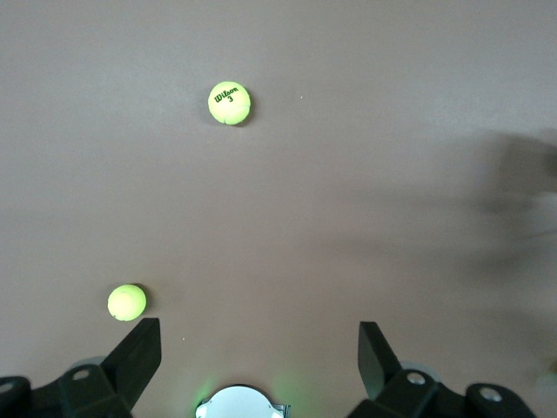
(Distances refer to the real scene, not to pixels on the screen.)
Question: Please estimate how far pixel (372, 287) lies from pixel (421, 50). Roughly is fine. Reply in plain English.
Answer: About 17 inches, straight-line.

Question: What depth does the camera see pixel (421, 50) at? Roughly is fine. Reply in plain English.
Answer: It's about 22 inches away.

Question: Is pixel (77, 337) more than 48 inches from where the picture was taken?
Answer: No.

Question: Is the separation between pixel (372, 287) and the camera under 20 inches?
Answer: No.

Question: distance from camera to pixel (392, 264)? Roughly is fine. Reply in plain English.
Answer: Somewhere near 26 inches.

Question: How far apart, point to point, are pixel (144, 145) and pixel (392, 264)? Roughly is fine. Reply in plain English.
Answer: Estimated: 20 inches.

